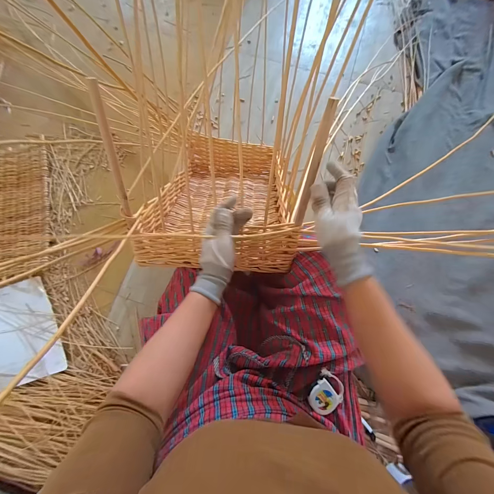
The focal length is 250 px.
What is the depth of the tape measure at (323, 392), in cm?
45.7
